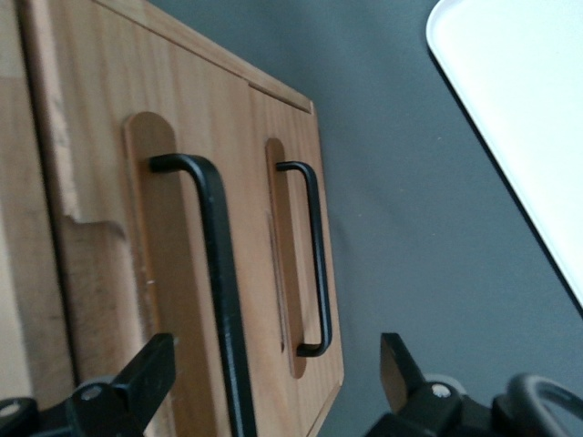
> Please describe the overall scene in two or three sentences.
A light wooden unit with two black bar handles, each mounted over a rounded strip of wood, stands on a plain grey surface. A white object with a rounded corner and a dark edge is partly visible at the upper right. Black gripper parts with metal screws appear along the bottom of the view.
> How much depth separates the long black handle located at column 219, row 290 from the spot at column 528, row 20? Use mm. Use a full sentence.
The spot at column 528, row 20 is farther from the camera than the long black handle located at column 219, row 290 by 174 mm.
> The long black handle located at column 219, row 290 and the spot at column 235, row 421: distance? Use mm. Use a full sentence.
The actual distance between the long black handle located at column 219, row 290 and the spot at column 235, row 421 is close to 57 mm.
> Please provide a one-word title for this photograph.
Woodwork
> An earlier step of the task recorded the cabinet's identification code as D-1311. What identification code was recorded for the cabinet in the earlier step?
The recorded identification code was D-1311.
> Does the spot at column 534, row 105 fall at a range of less than 100 mm from the camera? Reply YES or NO.
NO
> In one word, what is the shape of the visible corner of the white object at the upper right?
Rounded
> I'm trying to tell which is farther from the camera, the spot at column 547, row 128 or the spot at column 277, row 350. Use a full sentence.
Ranking the spot at column 547, row 128 and the spot at column 277, row 350 by depth, the farther comes out as the spot at column 547, row 128.
